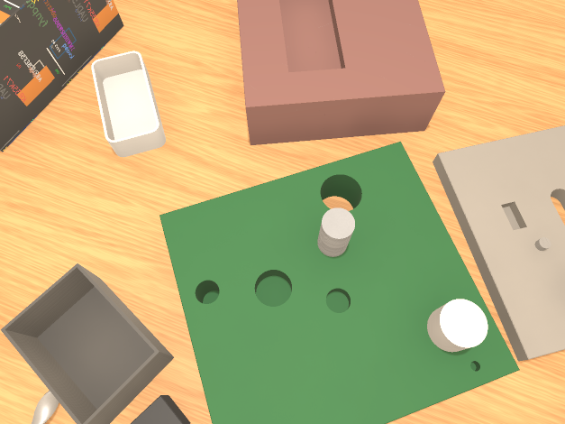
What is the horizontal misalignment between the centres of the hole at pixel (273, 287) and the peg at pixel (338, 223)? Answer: about 5.3 cm
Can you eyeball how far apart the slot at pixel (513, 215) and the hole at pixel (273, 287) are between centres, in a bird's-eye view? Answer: about 20.2 cm
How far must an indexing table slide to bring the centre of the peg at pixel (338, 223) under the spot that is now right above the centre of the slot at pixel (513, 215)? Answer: about 15.3 cm
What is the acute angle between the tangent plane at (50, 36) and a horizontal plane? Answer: about 90°
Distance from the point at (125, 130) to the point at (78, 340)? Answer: about 18.3 cm
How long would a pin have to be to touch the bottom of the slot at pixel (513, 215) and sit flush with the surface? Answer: about 0.9 cm
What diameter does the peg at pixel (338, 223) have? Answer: about 2.1 cm
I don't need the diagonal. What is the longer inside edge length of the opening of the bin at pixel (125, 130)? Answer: about 8.8 cm
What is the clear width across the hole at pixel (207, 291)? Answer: about 1.7 cm
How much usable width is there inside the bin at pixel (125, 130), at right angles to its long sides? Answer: about 4.1 cm
